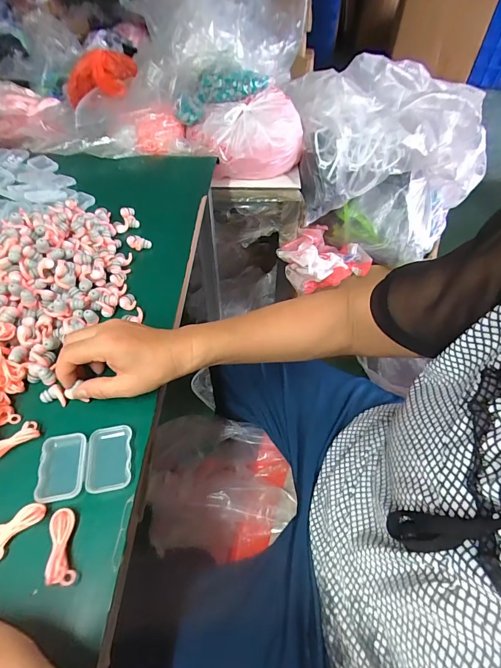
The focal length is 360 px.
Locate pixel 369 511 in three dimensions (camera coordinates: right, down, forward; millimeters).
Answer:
(106, 158, 315)

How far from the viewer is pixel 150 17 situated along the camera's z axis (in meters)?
0.967

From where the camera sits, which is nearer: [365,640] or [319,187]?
[365,640]

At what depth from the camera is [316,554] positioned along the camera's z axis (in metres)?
0.357

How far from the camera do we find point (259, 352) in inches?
14.80

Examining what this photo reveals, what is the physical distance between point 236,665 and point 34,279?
0.449 meters

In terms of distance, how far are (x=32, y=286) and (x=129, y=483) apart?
0.252 meters

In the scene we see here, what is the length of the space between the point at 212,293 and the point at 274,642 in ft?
2.548

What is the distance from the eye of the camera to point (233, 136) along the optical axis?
71.9 cm

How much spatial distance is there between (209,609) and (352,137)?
2.801 feet

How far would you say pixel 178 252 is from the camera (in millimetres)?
574

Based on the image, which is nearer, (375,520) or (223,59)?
(375,520)

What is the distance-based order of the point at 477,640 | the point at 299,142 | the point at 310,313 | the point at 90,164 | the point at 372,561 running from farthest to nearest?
the point at 299,142 → the point at 90,164 → the point at 310,313 → the point at 372,561 → the point at 477,640

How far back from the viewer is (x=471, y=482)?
226mm

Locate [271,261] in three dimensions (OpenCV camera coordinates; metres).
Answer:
(0.081, -0.276, 1.353)

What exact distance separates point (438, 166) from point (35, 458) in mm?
970

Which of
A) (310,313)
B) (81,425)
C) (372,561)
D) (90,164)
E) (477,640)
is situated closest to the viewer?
(477,640)

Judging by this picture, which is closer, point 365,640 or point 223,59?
point 365,640

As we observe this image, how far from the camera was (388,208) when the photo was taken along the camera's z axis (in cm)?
86.5

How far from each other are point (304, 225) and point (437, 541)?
0.718 meters

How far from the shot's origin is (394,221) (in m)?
0.870

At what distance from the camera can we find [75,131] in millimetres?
750

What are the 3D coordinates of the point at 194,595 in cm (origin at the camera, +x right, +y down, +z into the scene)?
(-6.1, 28.5, 38.7)
